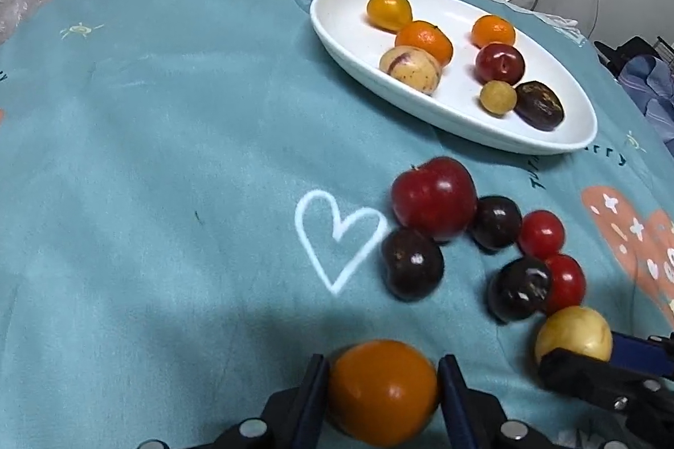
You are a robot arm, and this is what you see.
the red fruit located at <434, 199> observed depth	0.15 m
the white oval plate distance to camera	0.23 m
the red fruit located at <434, 199> aperture needed	0.04 m
farther of the orange fruit located at <383, 389> and the yellow fruit located at <387, 8>	the yellow fruit
